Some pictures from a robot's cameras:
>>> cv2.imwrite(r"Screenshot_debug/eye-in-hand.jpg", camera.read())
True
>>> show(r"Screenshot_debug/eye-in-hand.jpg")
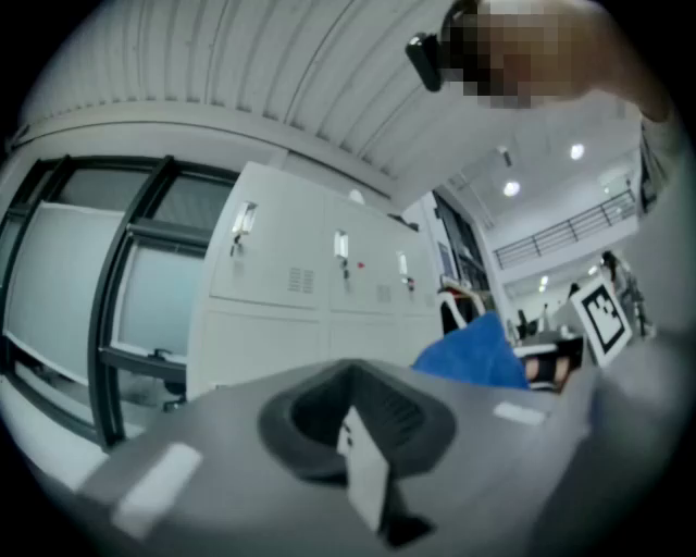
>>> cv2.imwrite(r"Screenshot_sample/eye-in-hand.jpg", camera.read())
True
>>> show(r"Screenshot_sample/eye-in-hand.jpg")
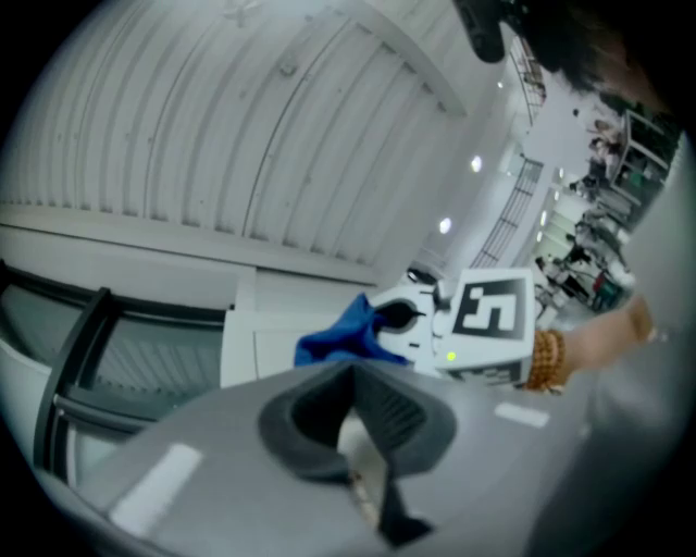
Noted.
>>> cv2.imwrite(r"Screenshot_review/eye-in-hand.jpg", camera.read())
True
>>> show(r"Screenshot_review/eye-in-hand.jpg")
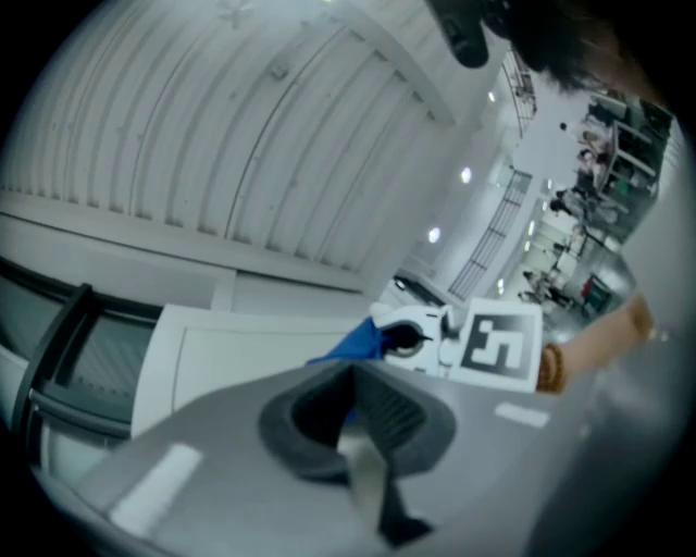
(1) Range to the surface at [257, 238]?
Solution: I'd say 43.0 inches.
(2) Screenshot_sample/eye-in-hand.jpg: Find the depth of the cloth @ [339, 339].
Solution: The camera is 6.1 inches from the cloth @ [339, 339].
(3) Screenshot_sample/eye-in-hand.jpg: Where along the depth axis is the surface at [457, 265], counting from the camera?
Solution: The surface at [457, 265] sits about 247.5 inches away.
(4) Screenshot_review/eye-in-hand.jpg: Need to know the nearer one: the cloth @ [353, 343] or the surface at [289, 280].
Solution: Going with the cloth @ [353, 343].
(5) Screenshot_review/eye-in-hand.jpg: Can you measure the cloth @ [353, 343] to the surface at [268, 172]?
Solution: ~46.3 inches
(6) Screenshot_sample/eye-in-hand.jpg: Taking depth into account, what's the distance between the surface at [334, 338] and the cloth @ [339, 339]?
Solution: My estimate is 0.2 inches.
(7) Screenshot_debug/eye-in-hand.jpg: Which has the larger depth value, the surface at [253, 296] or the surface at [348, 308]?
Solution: The surface at [348, 308], it's more distant.
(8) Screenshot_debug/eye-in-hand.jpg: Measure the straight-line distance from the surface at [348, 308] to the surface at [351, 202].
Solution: About 16.3 inches.
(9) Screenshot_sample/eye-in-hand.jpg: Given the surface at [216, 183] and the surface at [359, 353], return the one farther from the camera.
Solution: Farther: the surface at [216, 183]
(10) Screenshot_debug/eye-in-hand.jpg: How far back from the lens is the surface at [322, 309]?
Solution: Approximately 16.7 inches.
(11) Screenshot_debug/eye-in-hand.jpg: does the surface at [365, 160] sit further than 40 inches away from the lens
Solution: Yes.
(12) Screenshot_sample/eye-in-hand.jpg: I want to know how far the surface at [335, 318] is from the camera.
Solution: Close to 9.5 inches.
